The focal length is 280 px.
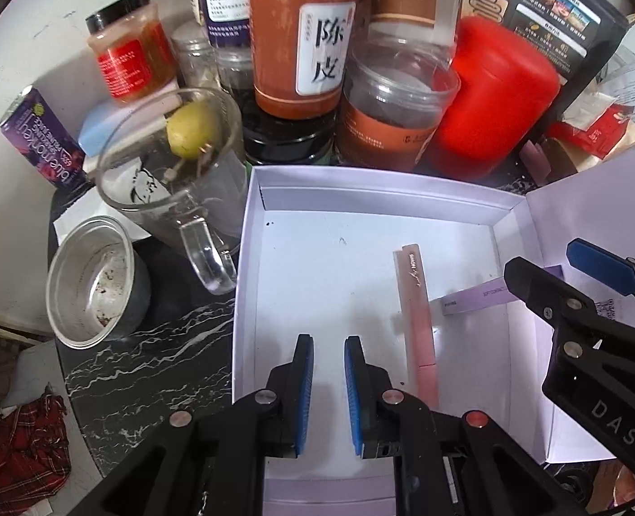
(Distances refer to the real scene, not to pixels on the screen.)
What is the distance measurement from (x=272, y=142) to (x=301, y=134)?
19 mm

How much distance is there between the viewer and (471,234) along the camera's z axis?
0.227 metres

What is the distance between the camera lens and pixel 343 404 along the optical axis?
6.90 inches

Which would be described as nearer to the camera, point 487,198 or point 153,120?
point 153,120

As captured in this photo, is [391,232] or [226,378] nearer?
[226,378]

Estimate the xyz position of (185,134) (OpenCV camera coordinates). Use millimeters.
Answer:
(-110, -103, 195)

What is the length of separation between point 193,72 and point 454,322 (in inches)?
12.67

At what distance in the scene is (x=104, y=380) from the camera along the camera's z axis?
0.169 meters

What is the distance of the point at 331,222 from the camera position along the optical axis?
0.222 metres

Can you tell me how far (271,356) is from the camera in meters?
0.184

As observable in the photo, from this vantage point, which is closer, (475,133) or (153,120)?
(153,120)

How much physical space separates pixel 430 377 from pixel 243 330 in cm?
13.4

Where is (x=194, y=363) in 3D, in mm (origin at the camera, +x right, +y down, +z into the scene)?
(-93, 78, 183)

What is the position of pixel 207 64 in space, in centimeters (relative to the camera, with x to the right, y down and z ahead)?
(-9.8, -17.3, 18.7)

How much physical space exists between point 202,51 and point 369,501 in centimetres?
36.6

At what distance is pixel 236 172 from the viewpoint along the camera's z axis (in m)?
0.142

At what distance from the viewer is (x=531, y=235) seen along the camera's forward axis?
0.577ft

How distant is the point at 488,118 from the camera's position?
168 millimetres

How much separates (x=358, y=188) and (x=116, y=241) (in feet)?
0.640

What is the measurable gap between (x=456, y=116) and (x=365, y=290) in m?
0.162

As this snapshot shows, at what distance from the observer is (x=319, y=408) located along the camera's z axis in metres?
0.174
